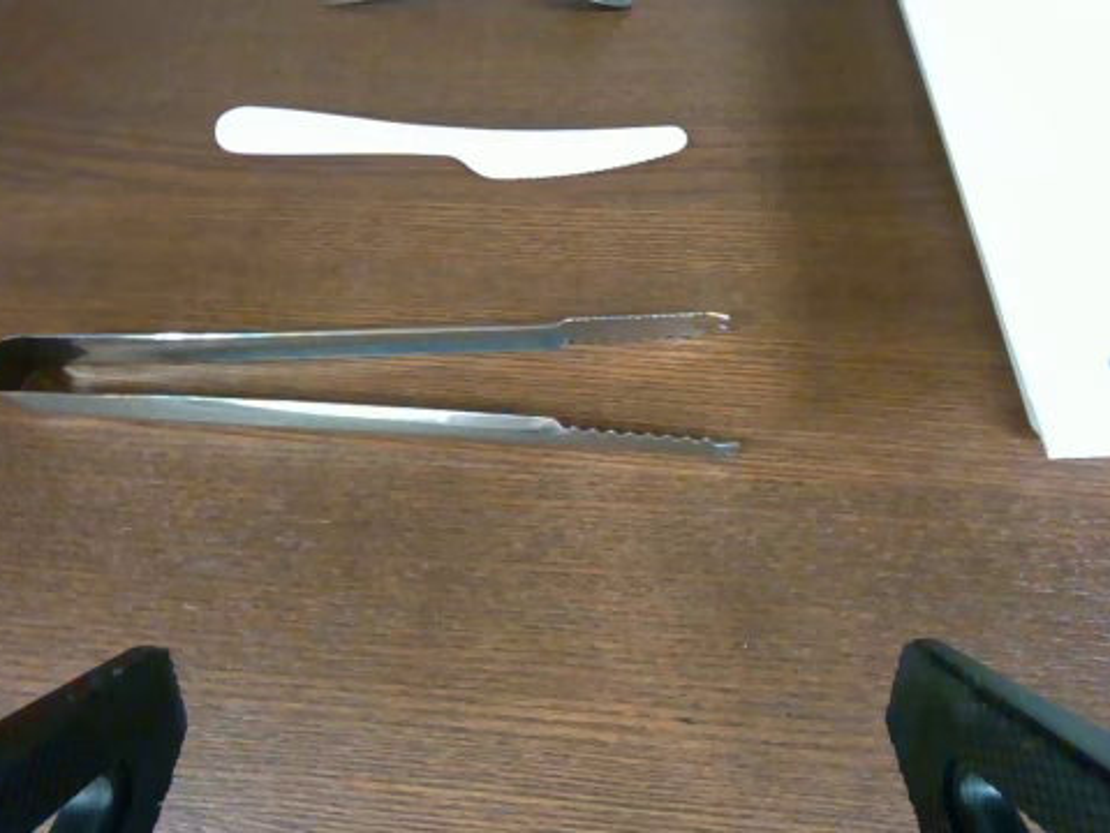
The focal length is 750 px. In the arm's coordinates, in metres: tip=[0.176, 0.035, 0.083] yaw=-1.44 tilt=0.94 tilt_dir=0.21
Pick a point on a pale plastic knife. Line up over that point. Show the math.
Pale plastic knife: at (264, 130)
Going straight down, the gripper lands at: (576, 741)
Offset right in the image ≈ -0.117 m
Offset up in the image ≈ 0.214 m
Image right, in the arm's axes = (cos(yaw), sin(yaw)) = (cos(-1.44), sin(-1.44)) = (0.130, -0.991)
Image up, in the arm's axes = (-sin(yaw), cos(yaw)) = (0.991, 0.130)
Move = offset right × image right + offset up × image up = -0.117 × (0.130, -0.991) + 0.214 × (0.991, 0.130) = (0.197, 0.144) m
Target = tip + move = (0.176, 0.035) + (0.197, 0.144) = (0.373, 0.179) m
Distance to move = √(0.197² + 0.144²) = 0.244 m
Already lined up (within 0.02 m)? 0.244 ≥ 0.02, so no
